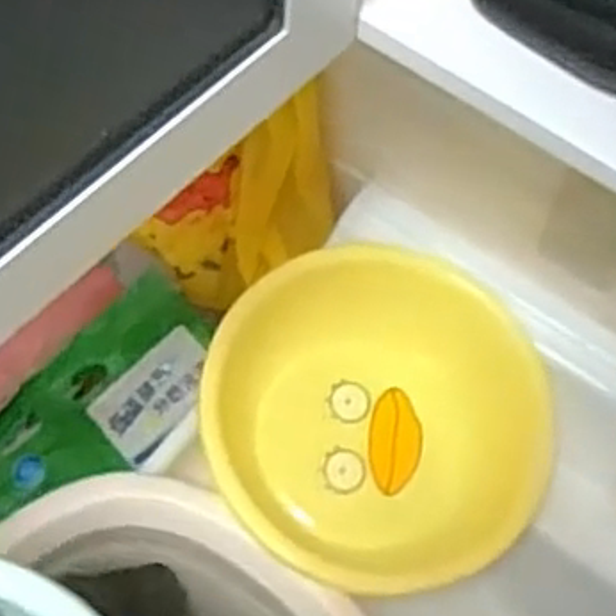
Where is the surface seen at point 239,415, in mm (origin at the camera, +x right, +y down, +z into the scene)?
(-46, 71, 743)

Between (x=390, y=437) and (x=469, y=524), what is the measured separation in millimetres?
86

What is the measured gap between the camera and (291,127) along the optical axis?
2.500 feet

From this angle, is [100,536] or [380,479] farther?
[380,479]

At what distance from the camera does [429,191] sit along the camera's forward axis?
0.782 meters

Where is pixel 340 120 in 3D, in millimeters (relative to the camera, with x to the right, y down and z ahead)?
(24, -136, 781)

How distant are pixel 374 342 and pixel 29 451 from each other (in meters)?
0.283

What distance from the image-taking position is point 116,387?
2.878 feet

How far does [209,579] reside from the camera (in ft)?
2.238

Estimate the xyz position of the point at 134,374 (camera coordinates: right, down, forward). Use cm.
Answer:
(-13.7, 5.2, 87.9)

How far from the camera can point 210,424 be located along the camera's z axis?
0.703 metres

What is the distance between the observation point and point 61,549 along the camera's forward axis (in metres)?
0.656

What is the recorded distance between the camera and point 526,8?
485 mm

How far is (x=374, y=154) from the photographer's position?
788mm

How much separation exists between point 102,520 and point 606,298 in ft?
1.166

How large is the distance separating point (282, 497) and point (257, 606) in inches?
3.59

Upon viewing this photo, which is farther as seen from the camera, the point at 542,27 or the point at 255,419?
the point at 255,419

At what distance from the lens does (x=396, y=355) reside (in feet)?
2.617

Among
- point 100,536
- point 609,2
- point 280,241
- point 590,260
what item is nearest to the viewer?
point 609,2

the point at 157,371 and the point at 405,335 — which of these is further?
the point at 157,371

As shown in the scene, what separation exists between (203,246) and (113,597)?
11.46 inches

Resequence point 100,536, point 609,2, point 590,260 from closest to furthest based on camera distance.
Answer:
point 609,2, point 100,536, point 590,260

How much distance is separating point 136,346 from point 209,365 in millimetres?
198
